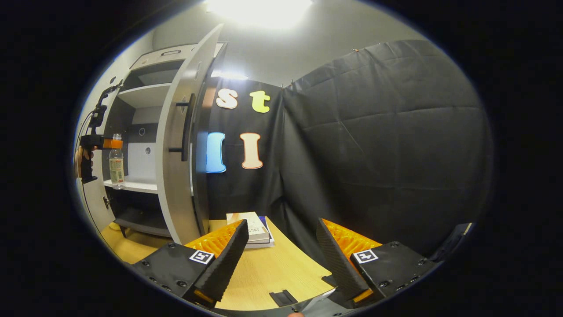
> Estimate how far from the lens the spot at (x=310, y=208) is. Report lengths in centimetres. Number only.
94.3
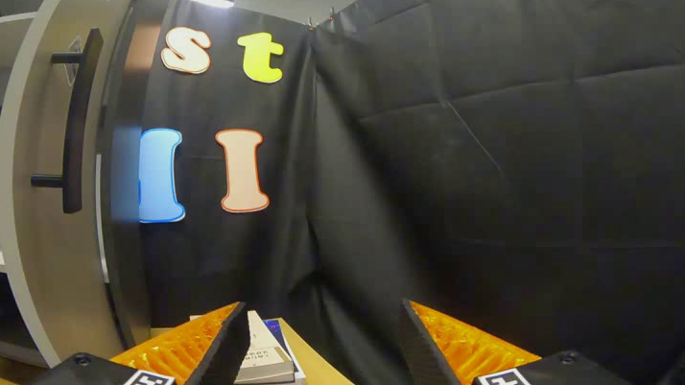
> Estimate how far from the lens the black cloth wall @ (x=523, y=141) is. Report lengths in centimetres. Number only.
60.2
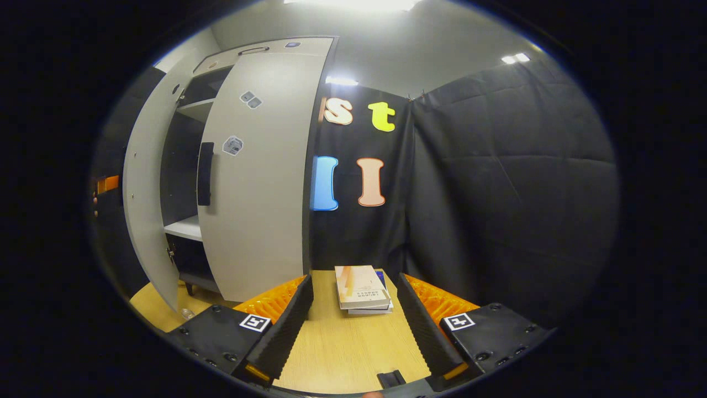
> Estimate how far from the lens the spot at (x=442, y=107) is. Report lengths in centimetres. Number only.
79.9
